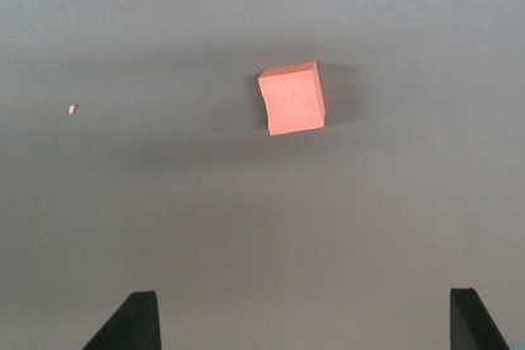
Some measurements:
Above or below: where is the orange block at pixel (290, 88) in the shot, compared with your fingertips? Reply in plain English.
In the shot, the orange block at pixel (290, 88) is above the fingertips.
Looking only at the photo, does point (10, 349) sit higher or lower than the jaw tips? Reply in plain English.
Point (10, 349) is lower in the photo.
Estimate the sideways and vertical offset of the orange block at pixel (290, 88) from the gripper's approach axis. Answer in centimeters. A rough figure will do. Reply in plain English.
To line the gripper up with the orange block at pixel (290, 88) in its own frame, it should move 3 centimeters to the left and 5 centimeters up.
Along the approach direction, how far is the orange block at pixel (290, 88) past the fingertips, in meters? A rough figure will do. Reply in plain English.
Moving straight along its axis, the tool tip reaches the level of the orange block at pixel (290, 88) after 0.36 meters.
